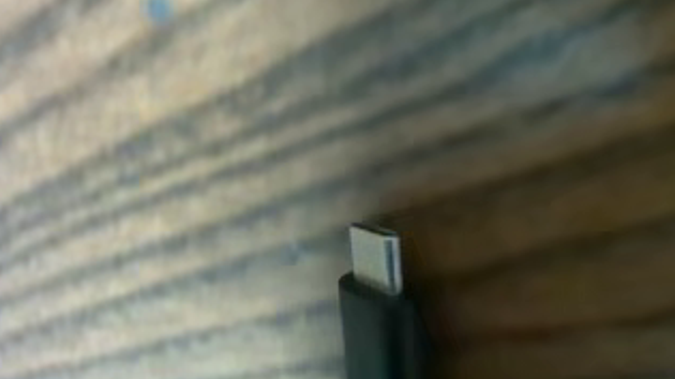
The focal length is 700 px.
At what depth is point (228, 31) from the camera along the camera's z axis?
0.291 feet

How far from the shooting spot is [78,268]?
0.387 feet

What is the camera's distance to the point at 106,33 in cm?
9.8

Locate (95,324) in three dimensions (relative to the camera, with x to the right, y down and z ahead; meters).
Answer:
(-0.040, 0.023, 0.121)

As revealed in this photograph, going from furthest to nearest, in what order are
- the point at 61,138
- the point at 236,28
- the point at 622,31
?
the point at 61,138 > the point at 236,28 > the point at 622,31

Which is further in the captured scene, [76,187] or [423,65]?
[76,187]

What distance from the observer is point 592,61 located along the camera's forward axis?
0.07 meters

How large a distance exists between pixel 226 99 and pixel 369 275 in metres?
0.03

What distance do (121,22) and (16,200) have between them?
41 millimetres

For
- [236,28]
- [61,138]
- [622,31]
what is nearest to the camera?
[622,31]

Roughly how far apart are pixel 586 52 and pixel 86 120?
7.1cm

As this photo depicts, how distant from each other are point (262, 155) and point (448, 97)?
0.090 ft

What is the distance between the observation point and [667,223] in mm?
71

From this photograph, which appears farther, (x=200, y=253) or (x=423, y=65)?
(x=200, y=253)

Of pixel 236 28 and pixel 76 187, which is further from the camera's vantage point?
pixel 76 187

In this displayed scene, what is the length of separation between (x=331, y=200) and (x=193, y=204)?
22 millimetres

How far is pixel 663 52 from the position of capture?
0.07 meters

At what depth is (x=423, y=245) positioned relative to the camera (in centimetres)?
8.6

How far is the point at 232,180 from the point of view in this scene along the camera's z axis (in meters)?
0.10

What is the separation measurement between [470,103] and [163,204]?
4.9cm

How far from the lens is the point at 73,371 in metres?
0.13

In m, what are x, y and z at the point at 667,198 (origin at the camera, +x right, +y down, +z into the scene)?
(0.035, 0.001, 0.070)

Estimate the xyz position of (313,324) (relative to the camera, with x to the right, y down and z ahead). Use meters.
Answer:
(-0.003, 0.019, 0.099)
